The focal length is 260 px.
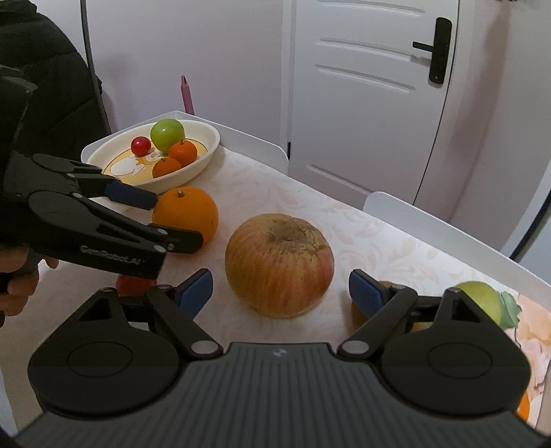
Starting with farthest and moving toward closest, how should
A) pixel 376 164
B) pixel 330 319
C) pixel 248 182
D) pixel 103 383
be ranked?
pixel 376 164 > pixel 248 182 > pixel 330 319 > pixel 103 383

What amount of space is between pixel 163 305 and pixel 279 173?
25.9 cm

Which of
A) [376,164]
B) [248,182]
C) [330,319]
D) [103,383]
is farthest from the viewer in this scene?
[376,164]

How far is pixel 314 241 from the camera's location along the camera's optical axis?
158 millimetres

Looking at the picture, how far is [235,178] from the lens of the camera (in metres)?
0.32

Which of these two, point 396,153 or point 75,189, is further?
point 396,153

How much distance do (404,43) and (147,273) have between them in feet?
3.66

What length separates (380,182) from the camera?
1186mm

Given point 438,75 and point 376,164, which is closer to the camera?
point 438,75

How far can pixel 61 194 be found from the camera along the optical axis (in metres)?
0.12

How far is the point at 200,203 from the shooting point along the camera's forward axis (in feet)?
0.69

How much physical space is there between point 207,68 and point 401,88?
79.9cm

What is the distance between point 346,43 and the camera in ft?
3.05

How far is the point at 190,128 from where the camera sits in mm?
391

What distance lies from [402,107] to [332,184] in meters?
0.60

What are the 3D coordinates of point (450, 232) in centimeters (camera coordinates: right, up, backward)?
(16.3, -1.8, -20.3)

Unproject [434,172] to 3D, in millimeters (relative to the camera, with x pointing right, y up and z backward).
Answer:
(678, 178, -962)

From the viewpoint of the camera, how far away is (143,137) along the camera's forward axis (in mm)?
349

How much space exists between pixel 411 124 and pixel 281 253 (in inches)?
41.27

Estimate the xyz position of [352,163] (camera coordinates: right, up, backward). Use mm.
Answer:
(374, 251, -1245)

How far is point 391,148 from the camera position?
105.6 cm

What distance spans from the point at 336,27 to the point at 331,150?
63.1 centimetres

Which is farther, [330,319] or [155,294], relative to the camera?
[330,319]
